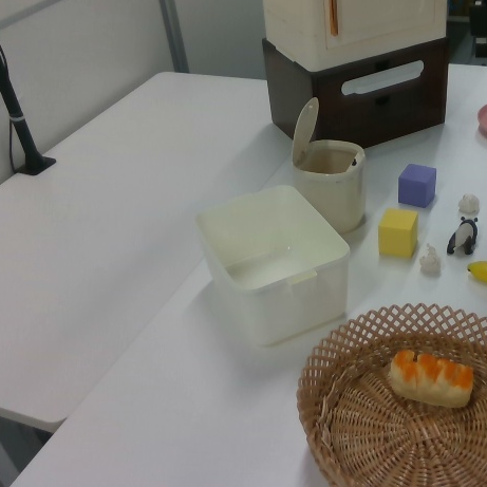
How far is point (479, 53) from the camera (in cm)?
103.5
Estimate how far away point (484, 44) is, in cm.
102.4
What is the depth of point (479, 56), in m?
1.046
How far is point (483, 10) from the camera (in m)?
0.959
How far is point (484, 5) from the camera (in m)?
0.956
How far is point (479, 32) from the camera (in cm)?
99.7
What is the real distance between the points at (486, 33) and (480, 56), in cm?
5.7
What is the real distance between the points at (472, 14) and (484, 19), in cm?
1.9
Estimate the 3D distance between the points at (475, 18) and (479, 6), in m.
0.021
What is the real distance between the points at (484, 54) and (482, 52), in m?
0.005
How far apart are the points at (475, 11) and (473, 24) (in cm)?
2.5
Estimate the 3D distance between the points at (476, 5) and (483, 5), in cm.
0.9
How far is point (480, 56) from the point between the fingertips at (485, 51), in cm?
2.6
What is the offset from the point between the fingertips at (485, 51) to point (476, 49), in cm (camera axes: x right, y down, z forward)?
-1.9, 0.3, -2.3
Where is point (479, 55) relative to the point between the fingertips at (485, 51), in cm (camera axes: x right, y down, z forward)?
-1.6, 1.3, -2.3
